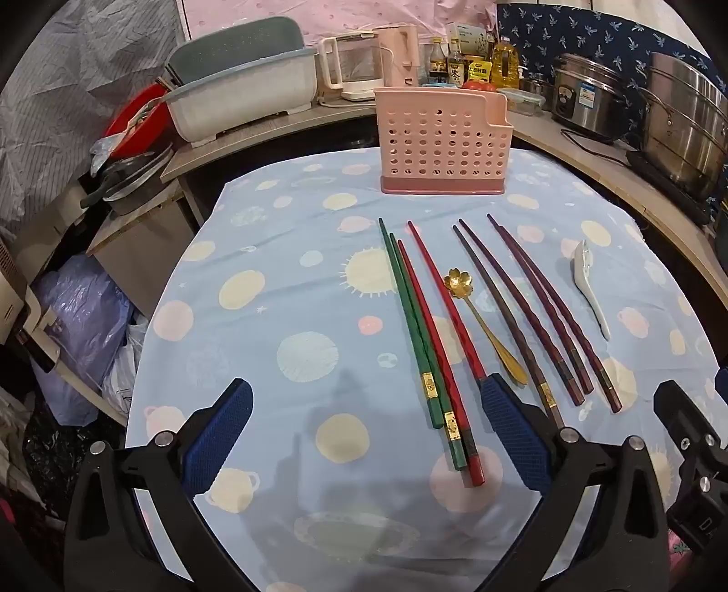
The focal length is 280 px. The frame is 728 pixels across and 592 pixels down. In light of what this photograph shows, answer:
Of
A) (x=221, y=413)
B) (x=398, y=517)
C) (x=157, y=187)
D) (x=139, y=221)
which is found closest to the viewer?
(x=221, y=413)

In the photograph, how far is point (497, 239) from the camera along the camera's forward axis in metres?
0.285

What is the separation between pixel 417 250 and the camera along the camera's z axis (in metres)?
0.281

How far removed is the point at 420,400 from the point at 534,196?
0.350 meters

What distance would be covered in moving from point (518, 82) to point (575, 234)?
863mm

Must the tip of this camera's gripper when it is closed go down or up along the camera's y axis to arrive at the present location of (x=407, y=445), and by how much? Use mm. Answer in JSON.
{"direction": "down", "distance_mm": 60}

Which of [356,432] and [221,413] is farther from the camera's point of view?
[356,432]

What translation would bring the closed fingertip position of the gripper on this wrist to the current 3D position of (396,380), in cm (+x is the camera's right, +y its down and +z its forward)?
(2.2, 2.5, 6.0)

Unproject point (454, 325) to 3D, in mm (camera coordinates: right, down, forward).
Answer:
(72, 23, 216)

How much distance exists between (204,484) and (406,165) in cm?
37.4

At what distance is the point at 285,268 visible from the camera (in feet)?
0.918

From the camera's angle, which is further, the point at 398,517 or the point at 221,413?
the point at 398,517

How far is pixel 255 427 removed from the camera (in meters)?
0.172

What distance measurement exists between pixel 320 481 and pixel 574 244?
36.0 centimetres

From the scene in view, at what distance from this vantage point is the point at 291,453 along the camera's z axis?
159 mm

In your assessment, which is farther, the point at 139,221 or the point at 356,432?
the point at 139,221

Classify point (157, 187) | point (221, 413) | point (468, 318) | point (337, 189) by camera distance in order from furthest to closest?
point (157, 187) > point (337, 189) > point (468, 318) > point (221, 413)

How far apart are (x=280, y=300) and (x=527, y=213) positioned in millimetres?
321

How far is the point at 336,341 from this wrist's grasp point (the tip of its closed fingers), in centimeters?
8.9

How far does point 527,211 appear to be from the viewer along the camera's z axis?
31.8 cm

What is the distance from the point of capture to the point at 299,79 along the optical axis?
0.528m

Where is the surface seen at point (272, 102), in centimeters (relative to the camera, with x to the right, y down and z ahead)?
(-23.1, -48.1, 55.0)

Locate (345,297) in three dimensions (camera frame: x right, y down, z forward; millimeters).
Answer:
(-17, 1, 246)

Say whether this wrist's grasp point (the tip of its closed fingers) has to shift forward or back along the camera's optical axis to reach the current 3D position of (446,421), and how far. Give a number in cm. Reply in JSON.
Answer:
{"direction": "forward", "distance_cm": 3.1}

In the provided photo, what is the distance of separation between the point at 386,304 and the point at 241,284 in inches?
5.93

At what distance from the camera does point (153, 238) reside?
1.897 ft

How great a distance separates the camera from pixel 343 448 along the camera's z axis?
161 millimetres
